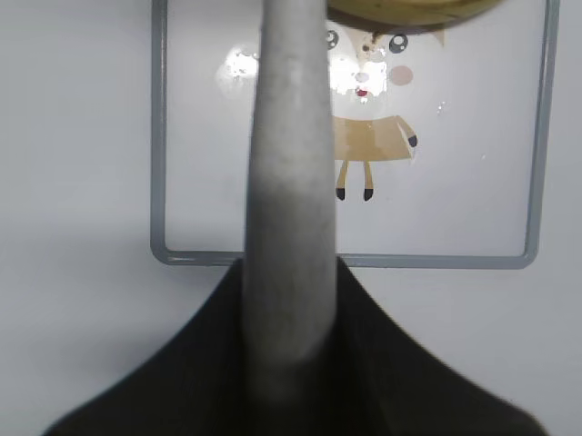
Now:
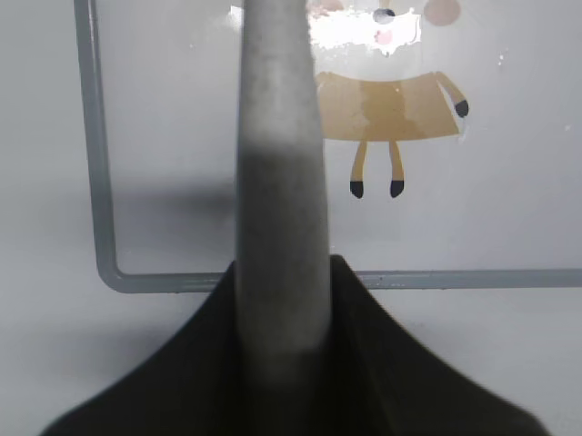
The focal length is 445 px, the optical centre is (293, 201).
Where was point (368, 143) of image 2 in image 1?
[349, 162]
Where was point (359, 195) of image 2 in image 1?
[342, 198]
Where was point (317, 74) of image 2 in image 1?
[316, 113]
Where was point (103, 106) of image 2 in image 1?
[163, 129]
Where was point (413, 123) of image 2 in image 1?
[380, 149]
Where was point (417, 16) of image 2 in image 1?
[384, 78]
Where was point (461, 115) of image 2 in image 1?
[412, 145]
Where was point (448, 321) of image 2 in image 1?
[403, 292]
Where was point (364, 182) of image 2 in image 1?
[345, 189]
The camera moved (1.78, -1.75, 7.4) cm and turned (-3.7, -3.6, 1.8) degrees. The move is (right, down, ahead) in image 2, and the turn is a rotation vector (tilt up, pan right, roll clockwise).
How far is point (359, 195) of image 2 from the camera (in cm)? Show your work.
Same point in image 1: (342, 198)
Lens distortion: small
Corrected for the turn = (342, 198) rotated by (3.7, 3.6, -1.8) degrees = (370, 167)
Parallax in y = 167 − 195 = -28 px
Pixels from centre = 167 − 201 = -34 px
Depth = (focal length × move down − pixels from centre × move ahead) ÷ parallax = (445 × (-1.75) − (-34) × 7.4) ÷ (-28) = (-778.75 − (-251.6)) ÷ (-28) = -527.15 ÷ (-28) = 18.8 cm
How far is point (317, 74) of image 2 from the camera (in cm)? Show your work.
Same point in image 1: (316, 113)
Lens distortion: small
Corrected for the turn = (316, 113) rotated by (3.7, 3.6, -1.8) degrees = (341, 81)
Parallax in x = 341 − 317 = 24 px
Pixels from centre = 341 − 293 = 48 px
Depth = (focal length × move right − pixels from centre × move ahead) ÷ parallax = (445 × 1.78 − 48 × 7.4) ÷ 24 = (792.1 − 355.2) ÷ 24 = 436.9 ÷ 24 = 18.2 cm
